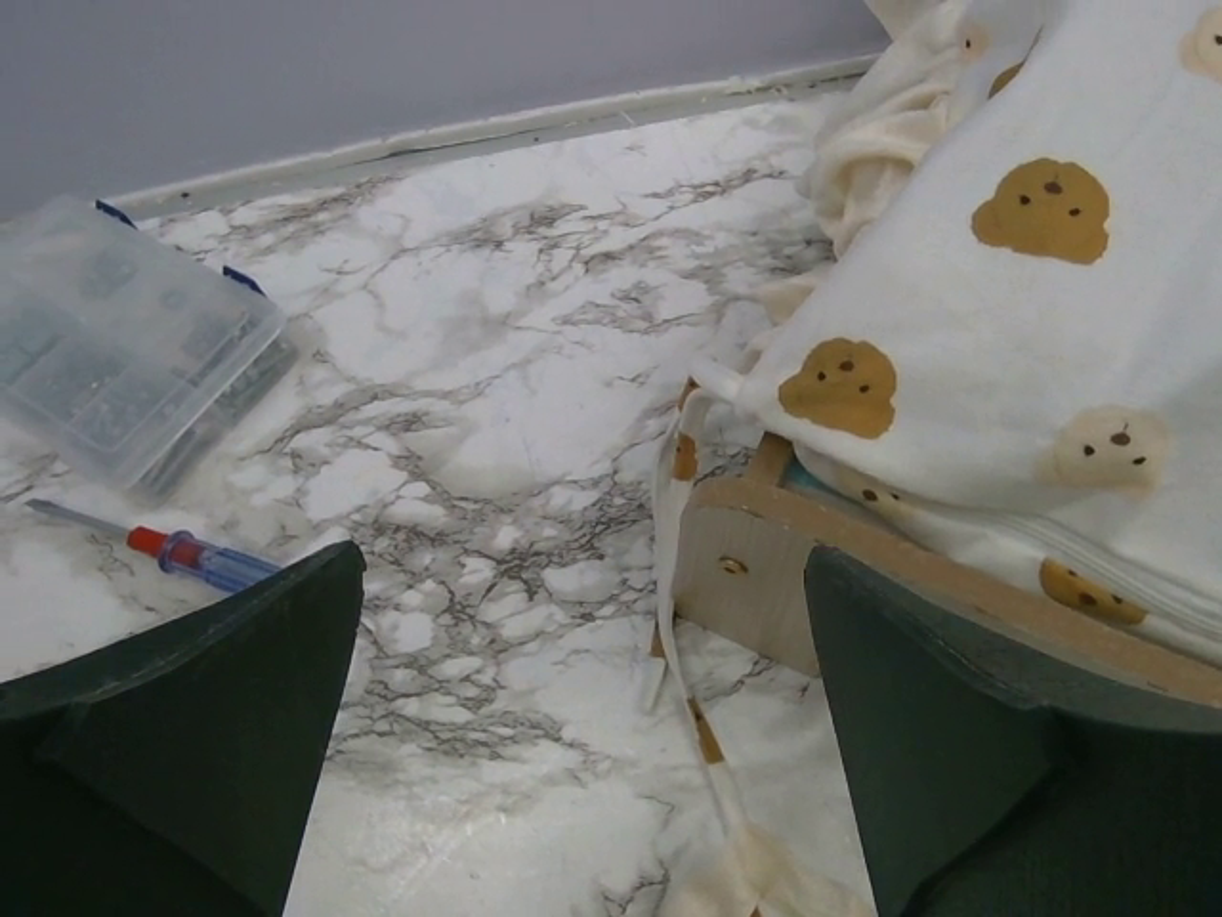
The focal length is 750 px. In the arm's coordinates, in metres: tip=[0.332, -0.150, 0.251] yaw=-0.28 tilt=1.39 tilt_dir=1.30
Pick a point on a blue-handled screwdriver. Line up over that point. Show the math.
Blue-handled screwdriver: at (180, 553)
Spot straight below the gripper: (624, 755)
Error right in the picture ≈ -0.234 m
Error up in the picture ≈ 0.099 m
Picture right, in the arm's axes = (cos(yaw), sin(yaw)) = (cos(-0.28), sin(-0.28)) = (0.961, -0.276)
Picture up, in the arm's axes = (-sin(yaw), cos(yaw)) = (0.276, 0.961)
Move = error right × picture right + error up × picture up = -0.234 × (0.961, -0.276) + 0.099 × (0.276, 0.961) = (-0.198, 0.160) m
Target = tip + move = (0.332, -0.150) + (-0.198, 0.160) = (0.134, 0.010) m
Distance to move = √((-0.198)² + 0.160²) = 0.255 m
Lined up already (within 0.02 m)? 0.255 ≥ 0.02, so no
